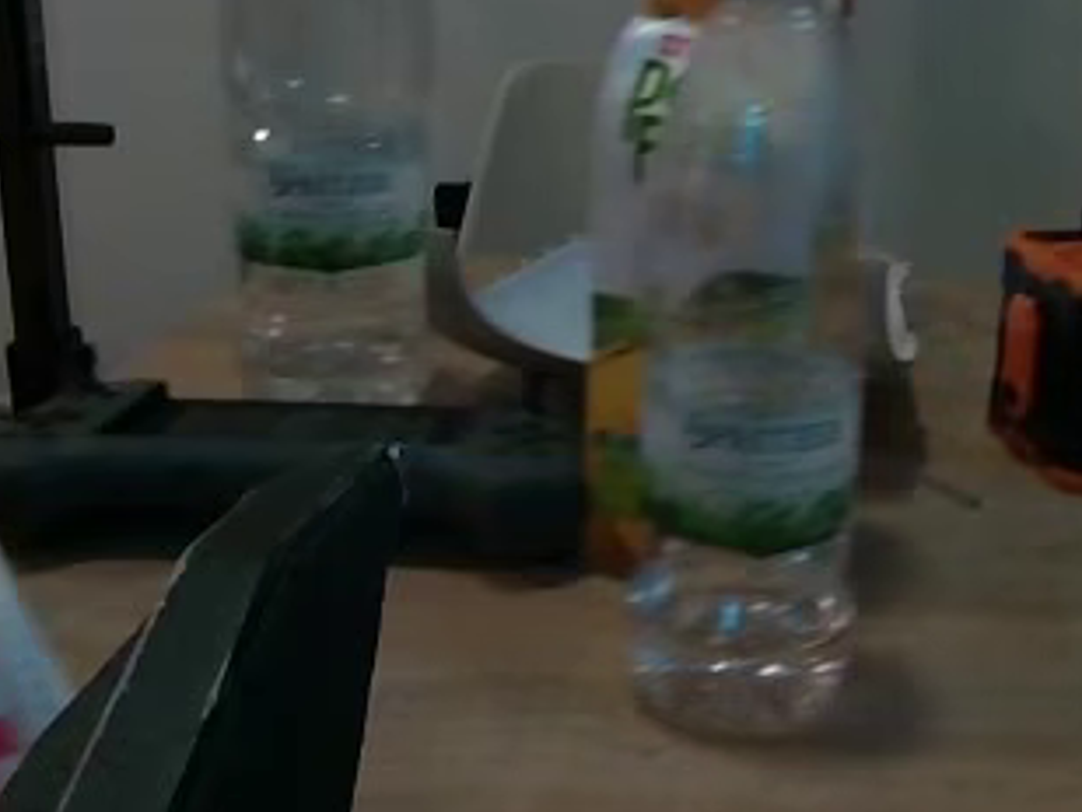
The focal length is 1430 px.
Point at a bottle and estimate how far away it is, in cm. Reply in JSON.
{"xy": [740, 607], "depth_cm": 37.4}
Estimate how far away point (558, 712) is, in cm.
39.1
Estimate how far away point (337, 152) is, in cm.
54.1
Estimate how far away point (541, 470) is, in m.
0.459
